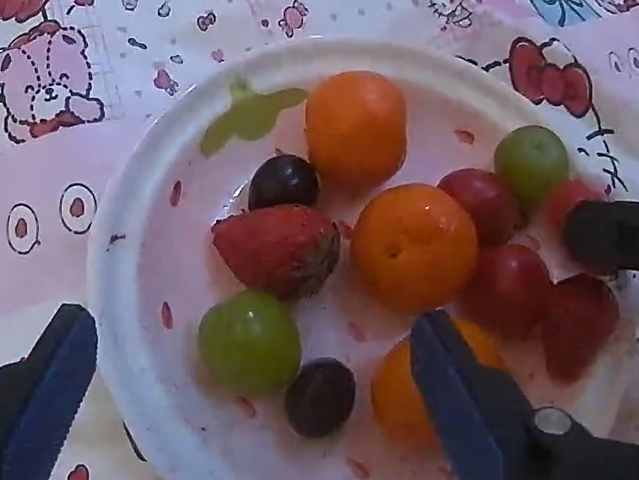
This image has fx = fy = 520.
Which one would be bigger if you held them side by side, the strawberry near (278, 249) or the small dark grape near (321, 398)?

strawberry

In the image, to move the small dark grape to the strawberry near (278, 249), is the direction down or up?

up

